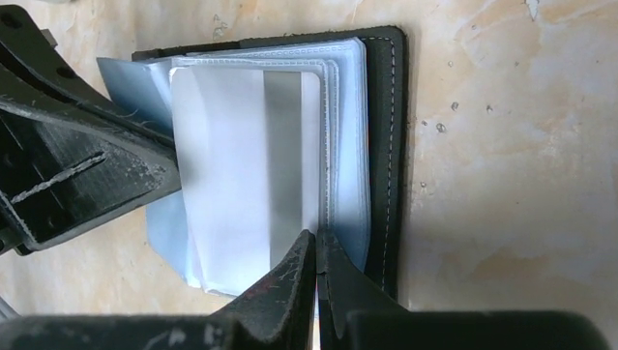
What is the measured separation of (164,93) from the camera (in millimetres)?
166

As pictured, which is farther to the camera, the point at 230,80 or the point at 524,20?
the point at 230,80

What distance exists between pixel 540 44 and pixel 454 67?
0.92 inches

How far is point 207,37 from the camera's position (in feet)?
0.670

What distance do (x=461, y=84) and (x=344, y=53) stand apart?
0.124 ft

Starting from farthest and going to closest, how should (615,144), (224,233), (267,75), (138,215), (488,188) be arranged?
(138,215) → (224,233) → (267,75) → (488,188) → (615,144)

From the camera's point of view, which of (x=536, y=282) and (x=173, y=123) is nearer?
(x=536, y=282)

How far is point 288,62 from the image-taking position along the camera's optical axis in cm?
14.6

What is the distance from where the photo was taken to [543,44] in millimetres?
102

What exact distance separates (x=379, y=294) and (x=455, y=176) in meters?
0.051

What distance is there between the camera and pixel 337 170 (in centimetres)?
14.2

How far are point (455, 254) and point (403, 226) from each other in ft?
0.062

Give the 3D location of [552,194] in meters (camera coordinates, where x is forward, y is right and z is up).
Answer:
(0.104, 0.062, -0.005)

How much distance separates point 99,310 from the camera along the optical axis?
13.53 inches

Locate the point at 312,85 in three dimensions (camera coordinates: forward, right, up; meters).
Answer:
(0.140, 0.001, 0.030)

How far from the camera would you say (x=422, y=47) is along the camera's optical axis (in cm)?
12.6

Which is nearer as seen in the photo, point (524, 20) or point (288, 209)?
point (524, 20)

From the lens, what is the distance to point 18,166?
0.180 m

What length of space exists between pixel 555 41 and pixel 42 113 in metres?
0.173

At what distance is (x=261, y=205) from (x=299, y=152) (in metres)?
0.028

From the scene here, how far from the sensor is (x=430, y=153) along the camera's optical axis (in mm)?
127

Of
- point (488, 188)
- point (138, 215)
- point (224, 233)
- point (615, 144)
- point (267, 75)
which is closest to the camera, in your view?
point (615, 144)

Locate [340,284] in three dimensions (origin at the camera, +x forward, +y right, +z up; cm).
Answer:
(9.2, 0.7, -2.4)
